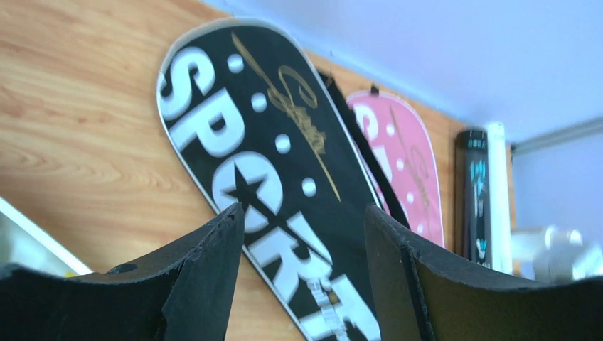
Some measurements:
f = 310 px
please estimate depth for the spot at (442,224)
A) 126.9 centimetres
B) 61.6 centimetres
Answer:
B)
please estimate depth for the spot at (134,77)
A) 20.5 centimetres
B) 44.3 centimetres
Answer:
B)
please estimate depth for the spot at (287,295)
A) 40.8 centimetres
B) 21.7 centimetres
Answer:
A)
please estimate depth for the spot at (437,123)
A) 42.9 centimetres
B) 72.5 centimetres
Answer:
B)
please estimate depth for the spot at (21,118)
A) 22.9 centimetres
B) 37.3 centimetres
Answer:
B)
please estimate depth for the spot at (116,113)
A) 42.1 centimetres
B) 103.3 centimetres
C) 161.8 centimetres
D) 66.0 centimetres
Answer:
A)
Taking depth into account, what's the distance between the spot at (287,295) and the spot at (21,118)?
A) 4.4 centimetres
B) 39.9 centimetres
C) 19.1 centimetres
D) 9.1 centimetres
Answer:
B)
